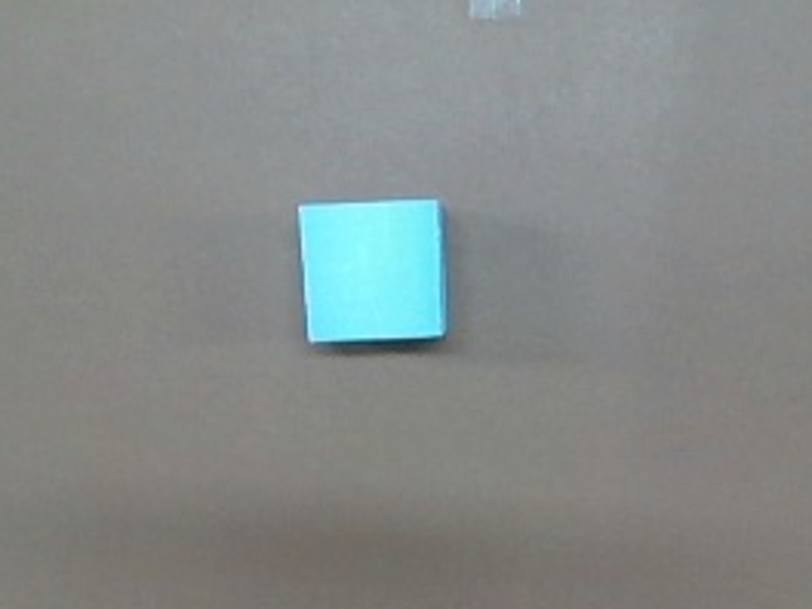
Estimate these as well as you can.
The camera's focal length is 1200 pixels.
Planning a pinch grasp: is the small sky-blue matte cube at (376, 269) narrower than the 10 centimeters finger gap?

yep

